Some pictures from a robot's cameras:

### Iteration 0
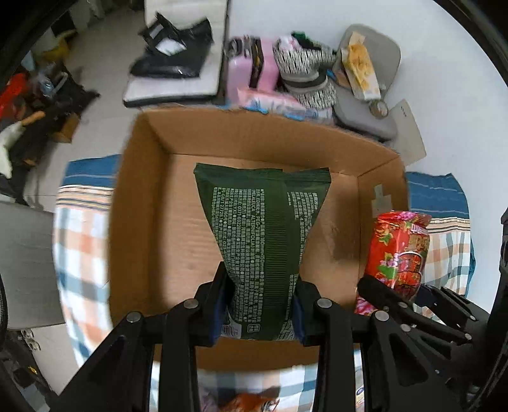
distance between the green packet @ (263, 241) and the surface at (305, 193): 3.4 cm.

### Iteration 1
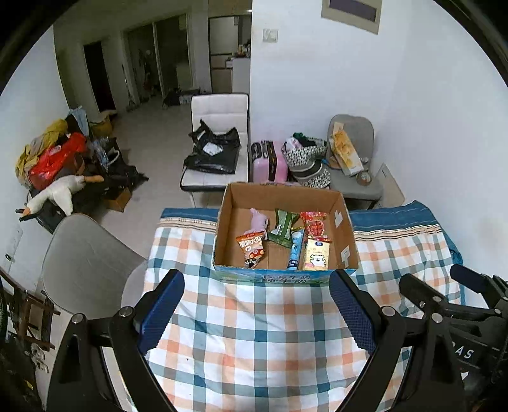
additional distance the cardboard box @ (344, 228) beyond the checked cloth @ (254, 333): 10.3 cm.
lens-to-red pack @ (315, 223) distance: 54.7 cm.
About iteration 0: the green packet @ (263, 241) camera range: 8.7 cm.
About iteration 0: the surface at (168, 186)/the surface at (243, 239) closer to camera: The surface at (243, 239).
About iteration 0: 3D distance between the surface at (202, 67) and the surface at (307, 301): 90.1 cm.
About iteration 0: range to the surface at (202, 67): 63.2 cm.
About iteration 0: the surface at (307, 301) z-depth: 8.1 cm.
